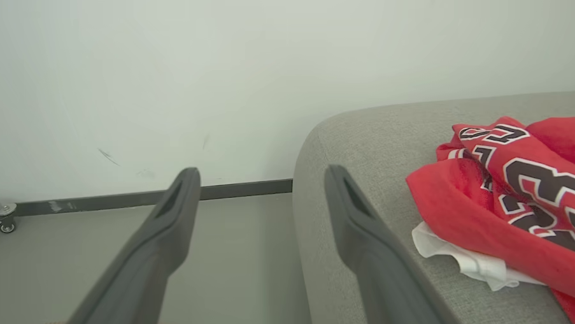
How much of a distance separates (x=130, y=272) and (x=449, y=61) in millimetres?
821

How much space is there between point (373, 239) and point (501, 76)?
871mm

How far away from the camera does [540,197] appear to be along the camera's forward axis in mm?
236

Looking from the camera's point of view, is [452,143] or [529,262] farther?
[452,143]

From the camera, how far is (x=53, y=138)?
705mm

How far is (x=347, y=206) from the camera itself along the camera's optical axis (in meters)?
0.087

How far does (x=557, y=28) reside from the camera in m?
0.725

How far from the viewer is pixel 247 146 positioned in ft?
2.611

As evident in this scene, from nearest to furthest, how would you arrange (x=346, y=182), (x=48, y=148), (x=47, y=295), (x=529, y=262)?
(x=346, y=182)
(x=529, y=262)
(x=47, y=295)
(x=48, y=148)

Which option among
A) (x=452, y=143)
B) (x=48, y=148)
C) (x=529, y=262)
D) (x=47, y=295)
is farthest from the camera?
(x=48, y=148)

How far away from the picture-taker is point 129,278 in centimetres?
6.2

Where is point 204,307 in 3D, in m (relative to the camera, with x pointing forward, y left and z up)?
(0.605, 0.164, -0.290)

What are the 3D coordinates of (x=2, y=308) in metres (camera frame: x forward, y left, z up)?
(0.577, 0.607, -0.315)

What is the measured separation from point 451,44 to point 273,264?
0.612m

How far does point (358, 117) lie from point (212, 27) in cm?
35.4

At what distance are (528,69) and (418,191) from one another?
0.698 metres

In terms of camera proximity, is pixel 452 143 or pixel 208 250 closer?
pixel 452 143

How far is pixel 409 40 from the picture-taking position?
2.308ft

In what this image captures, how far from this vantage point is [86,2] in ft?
1.844

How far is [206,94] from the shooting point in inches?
27.72

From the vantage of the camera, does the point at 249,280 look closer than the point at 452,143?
No

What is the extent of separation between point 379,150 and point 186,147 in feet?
1.696

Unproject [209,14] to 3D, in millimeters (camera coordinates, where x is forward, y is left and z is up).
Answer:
(613, 156, 296)
